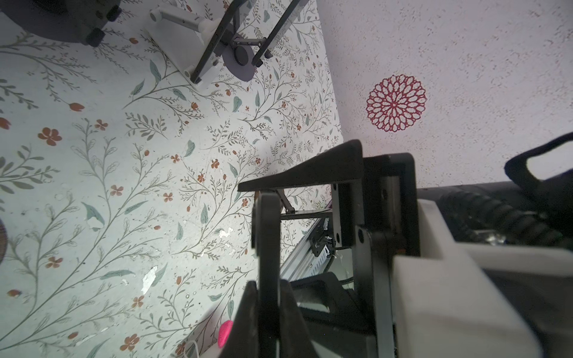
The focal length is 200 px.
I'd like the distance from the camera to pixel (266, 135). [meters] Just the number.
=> 0.447
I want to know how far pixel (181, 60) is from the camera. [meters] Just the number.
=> 0.307
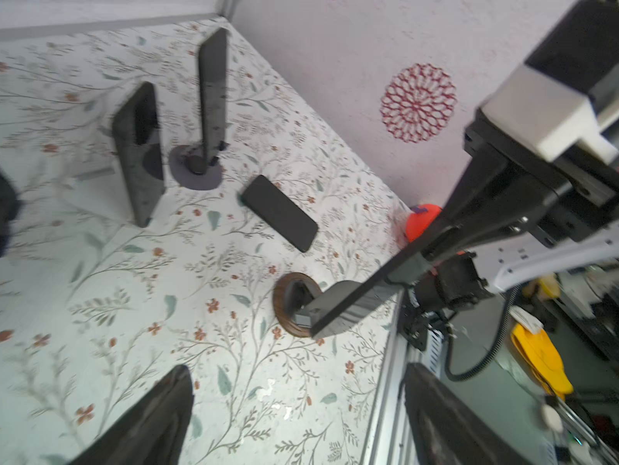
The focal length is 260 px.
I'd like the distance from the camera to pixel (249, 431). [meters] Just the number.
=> 0.297
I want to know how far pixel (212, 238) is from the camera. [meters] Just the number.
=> 0.374
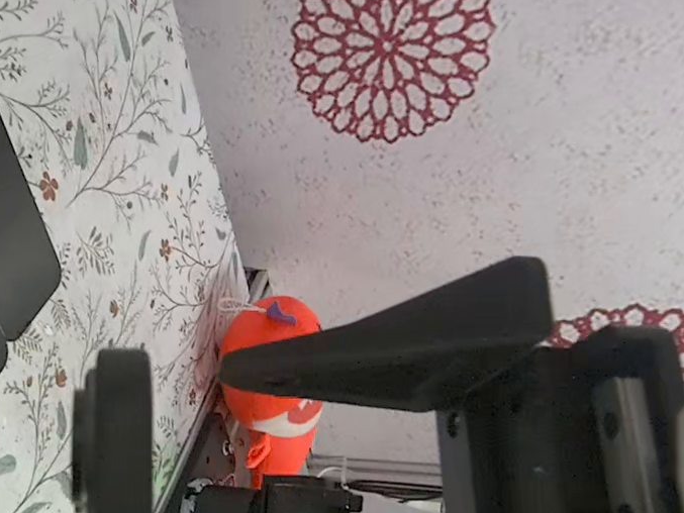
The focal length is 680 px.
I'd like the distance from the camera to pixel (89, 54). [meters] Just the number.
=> 0.470
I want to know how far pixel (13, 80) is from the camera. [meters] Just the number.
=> 0.383
